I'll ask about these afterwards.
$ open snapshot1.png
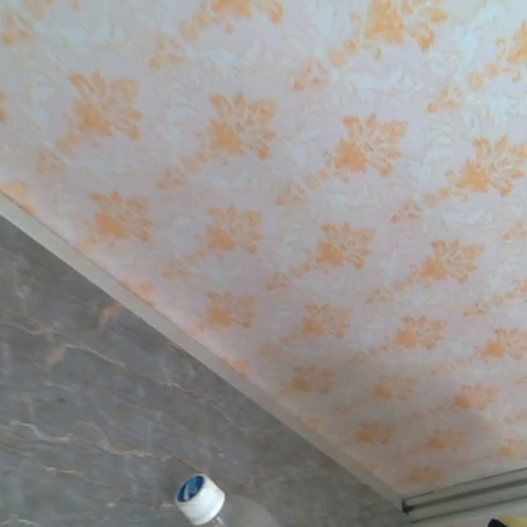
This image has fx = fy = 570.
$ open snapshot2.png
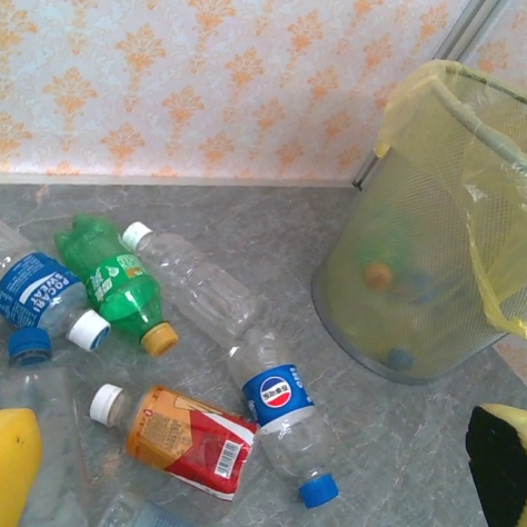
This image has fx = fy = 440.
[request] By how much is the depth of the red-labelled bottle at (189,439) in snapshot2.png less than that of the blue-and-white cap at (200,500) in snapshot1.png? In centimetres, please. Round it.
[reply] 7 cm
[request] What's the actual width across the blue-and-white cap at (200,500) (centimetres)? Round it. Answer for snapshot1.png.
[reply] about 3 cm
